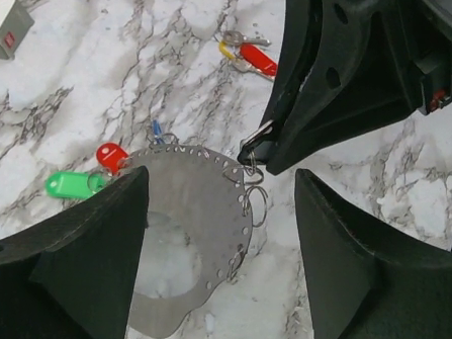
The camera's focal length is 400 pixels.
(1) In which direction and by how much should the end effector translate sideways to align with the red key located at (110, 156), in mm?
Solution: left 103
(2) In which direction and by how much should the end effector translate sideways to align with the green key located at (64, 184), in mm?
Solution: left 136
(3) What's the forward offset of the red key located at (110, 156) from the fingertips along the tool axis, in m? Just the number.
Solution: 0.119
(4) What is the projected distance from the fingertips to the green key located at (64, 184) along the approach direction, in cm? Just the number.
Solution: 9.1
